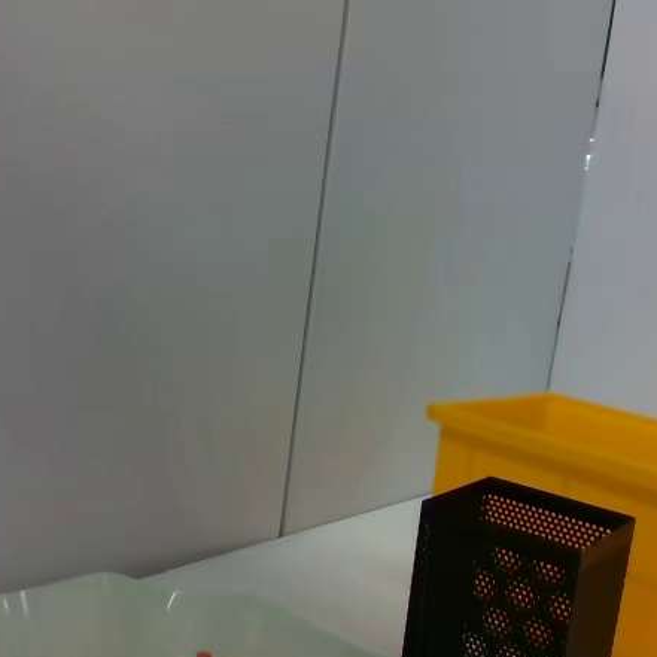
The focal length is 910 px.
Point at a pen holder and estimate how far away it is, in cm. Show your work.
Position in the image: (514, 620)
Edges: (411, 589), (617, 616)
Span in pixels = √((617 − 411)² + (616 − 589)²) = 208 px
Actual span ≈ 9.1 cm
Depth = focal length × actual span ÷ span in pixels = 910 × 9.1 ÷ 208 = 39.8 cm
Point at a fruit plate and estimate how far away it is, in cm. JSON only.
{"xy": [15, 639], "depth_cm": 37.4}
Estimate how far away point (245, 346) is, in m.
0.59
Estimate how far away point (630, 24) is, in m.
0.87
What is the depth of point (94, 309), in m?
0.49
